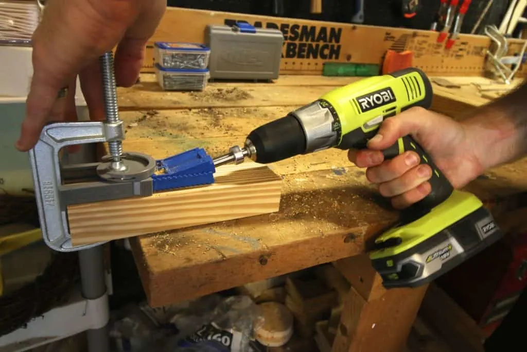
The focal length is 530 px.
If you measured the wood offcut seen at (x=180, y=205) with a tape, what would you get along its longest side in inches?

8.4 in

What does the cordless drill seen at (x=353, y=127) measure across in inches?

7.7 in

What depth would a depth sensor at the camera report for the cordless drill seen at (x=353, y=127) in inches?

22.6 in

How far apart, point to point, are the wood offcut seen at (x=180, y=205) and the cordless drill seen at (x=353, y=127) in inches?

8.1 in

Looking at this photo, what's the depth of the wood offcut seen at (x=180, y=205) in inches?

20.4 in

